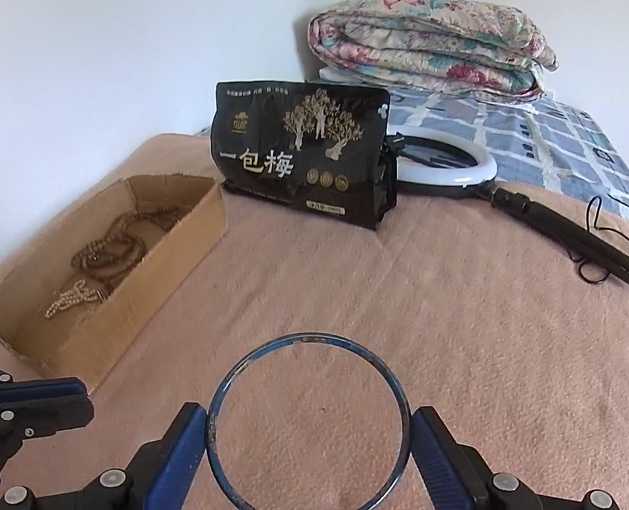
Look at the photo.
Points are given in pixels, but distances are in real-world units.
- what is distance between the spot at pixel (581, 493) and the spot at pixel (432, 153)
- 52.7cm
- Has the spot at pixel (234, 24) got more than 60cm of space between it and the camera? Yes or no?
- Yes
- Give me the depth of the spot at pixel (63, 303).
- 31.3cm
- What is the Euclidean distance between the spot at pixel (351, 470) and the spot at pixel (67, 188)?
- 63.0cm
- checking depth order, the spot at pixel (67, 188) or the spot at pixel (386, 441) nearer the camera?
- The spot at pixel (386, 441)
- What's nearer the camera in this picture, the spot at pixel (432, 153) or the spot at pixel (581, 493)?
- The spot at pixel (581, 493)
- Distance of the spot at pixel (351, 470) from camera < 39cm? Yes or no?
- Yes
